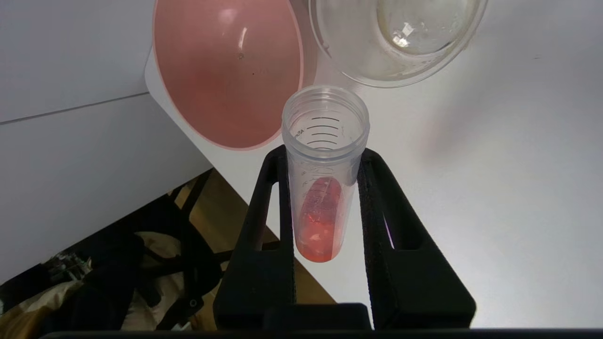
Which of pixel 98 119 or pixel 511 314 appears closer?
pixel 511 314

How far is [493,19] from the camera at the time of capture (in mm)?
205

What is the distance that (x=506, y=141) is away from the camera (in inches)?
9.01

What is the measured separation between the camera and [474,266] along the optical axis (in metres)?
0.280

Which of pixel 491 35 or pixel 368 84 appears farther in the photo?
pixel 368 84

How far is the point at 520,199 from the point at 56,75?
1.440ft

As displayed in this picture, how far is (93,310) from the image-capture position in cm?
74.2

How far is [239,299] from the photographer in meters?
0.069

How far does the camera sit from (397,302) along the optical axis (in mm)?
66

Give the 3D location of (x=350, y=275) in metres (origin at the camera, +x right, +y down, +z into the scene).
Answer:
(0.062, 0.128, 0.360)

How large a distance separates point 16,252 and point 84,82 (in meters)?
0.345

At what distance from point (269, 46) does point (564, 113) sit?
23.7 cm

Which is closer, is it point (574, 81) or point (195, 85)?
point (574, 81)

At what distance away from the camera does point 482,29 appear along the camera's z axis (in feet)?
0.691

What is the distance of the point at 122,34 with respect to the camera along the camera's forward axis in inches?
12.73

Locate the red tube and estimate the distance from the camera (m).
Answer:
[323,188], 0.119 m

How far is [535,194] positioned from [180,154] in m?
0.639

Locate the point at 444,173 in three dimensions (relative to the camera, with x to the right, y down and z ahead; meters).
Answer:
(0.126, 0.006, 0.262)

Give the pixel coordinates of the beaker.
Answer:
(401, 46)
